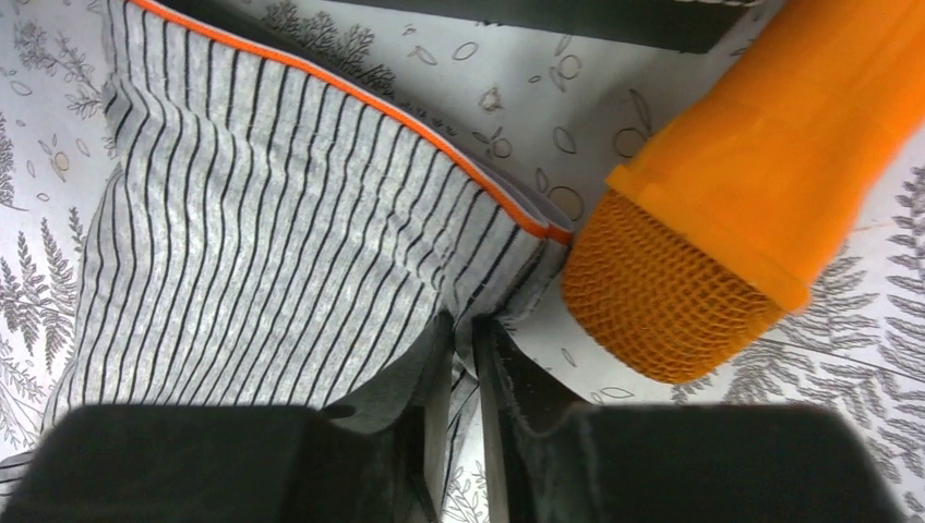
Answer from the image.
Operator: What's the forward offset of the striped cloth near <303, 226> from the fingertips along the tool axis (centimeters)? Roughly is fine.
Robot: ~3 centimeters
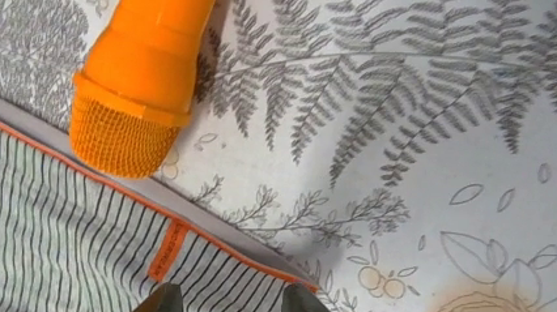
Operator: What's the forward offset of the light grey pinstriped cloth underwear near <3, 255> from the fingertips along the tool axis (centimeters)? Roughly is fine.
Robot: ~11 centimeters
